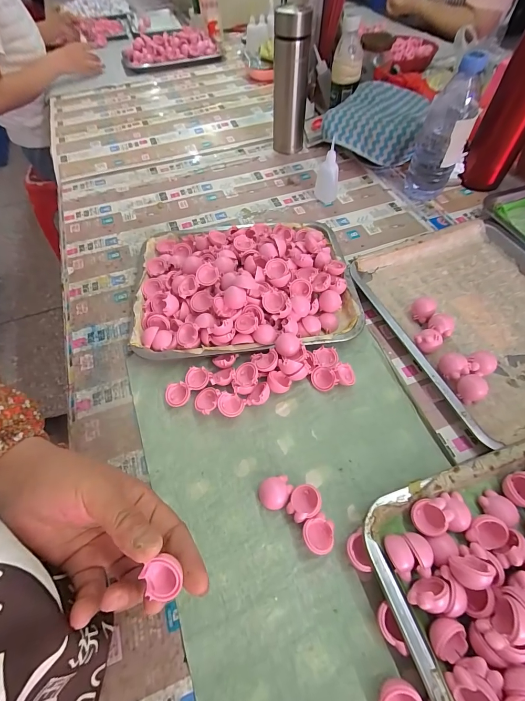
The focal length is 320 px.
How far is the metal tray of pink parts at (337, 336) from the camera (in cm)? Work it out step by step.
Endpoints: (132, 304), (352, 280)
Actual size: about 31.2 cm
Apparent size = sqrt((352 - 132)^2 + (304 - 280)^2) = 221 px
Depth = focal length * actual size / apparent size = 320 * 31.2 / 221 = 45.2 cm
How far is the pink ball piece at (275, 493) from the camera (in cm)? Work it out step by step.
Endpoints: (275, 476), (275, 511)
Actual size: about 3.4 cm
Apparent size = 511 - 476 = 35 px
Depth = focal length * actual size / apparent size = 320 * 3.4 / 35 = 31.1 cm
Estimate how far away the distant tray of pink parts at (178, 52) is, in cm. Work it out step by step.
Endpoints: (122, 58), (217, 43)
Actual size: about 31.9 cm
Apparent size = sqrt((217 - 122)^2 + (58 - 43)^2) = 96 px
Depth = focal length * actual size / apparent size = 320 * 31.9 / 96 = 106.3 cm
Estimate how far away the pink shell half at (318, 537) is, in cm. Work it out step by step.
Endpoints: (320, 512), (320, 556)
Actual size: about 4.0 cm
Apparent size = 556 - 512 = 44 px
Depth = focal length * actual size / apparent size = 320 * 4.0 / 44 = 29.1 cm
